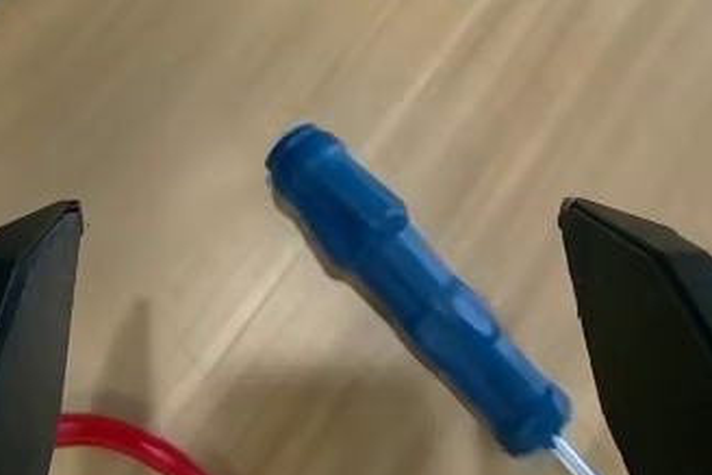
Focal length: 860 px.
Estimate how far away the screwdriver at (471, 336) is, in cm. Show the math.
Actual size: about 1.7 cm
Opposite edges: (433, 369), (494, 317)
Size in the image = sqrt((494 - 433)^2 + (369 - 317)^2) = 80 px
Depth = focal length * actual size / size in the image = 860 * 1.7 / 80 = 18.3 cm
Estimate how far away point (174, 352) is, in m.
0.198
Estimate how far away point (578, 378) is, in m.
0.194
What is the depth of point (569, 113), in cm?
20.6
